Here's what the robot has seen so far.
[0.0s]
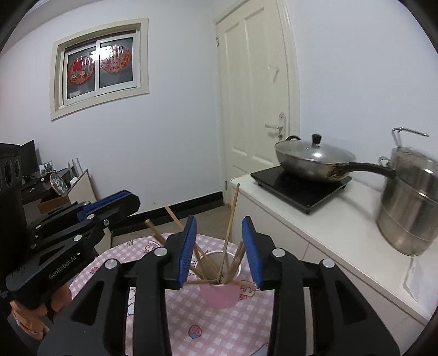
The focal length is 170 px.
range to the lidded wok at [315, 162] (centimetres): 43.1
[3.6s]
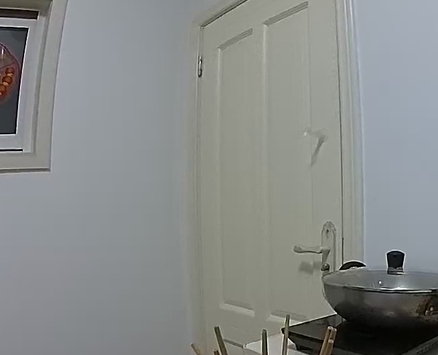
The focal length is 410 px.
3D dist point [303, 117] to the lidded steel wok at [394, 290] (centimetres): 84.3
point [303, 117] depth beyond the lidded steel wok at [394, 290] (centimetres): 73.8
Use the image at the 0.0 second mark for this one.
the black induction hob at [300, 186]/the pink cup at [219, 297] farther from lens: black induction hob
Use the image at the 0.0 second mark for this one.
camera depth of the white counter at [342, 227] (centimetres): 35.8
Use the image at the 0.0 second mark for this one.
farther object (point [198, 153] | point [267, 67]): point [198, 153]
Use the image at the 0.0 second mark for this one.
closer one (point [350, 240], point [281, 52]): point [350, 240]
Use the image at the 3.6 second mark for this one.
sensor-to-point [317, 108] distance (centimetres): 135.3
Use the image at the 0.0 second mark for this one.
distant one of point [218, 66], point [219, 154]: point [219, 154]
